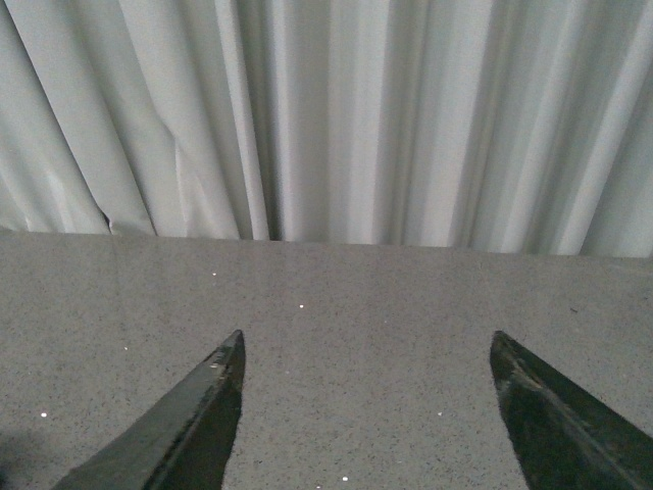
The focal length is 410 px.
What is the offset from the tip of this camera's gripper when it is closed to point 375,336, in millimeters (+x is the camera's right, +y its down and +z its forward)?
(54, 86, 407)

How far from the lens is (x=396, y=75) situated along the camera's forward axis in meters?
0.586

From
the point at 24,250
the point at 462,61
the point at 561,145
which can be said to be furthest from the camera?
the point at 24,250

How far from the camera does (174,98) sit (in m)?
0.583

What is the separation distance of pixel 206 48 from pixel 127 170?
24.7 centimetres

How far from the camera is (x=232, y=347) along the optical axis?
0.089 metres

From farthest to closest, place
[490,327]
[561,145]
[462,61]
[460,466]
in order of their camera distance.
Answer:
[561,145]
[462,61]
[490,327]
[460,466]

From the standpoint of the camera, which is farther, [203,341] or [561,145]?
[561,145]

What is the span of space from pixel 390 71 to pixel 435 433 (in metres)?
0.469

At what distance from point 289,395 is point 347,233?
1.228 ft

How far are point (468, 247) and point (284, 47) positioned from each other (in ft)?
1.508

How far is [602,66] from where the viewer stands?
562mm

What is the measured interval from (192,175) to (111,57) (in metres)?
0.201

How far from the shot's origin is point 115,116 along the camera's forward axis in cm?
63.8

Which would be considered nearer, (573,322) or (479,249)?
(573,322)

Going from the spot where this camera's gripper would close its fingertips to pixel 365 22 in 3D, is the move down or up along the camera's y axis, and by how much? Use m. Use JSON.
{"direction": "up", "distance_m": 0.334}

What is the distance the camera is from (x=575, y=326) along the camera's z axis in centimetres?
52.4

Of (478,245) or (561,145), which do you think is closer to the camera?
(561,145)

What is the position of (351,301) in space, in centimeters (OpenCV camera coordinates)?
(3.5, 7.3, 57.0)

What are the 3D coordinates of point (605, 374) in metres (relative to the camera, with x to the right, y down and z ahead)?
(0.316, 0.141, 0.455)

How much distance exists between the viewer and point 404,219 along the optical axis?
733mm

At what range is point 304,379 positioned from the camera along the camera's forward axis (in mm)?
448

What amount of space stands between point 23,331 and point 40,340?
3.6 centimetres

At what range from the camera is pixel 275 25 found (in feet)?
1.790

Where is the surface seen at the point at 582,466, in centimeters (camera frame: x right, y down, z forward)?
(4.3, 3.7, 6.8)

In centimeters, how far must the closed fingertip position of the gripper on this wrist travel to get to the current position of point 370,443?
32.6

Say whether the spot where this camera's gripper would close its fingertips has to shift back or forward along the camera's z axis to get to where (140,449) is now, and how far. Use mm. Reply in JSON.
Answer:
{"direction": "back", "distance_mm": 38}
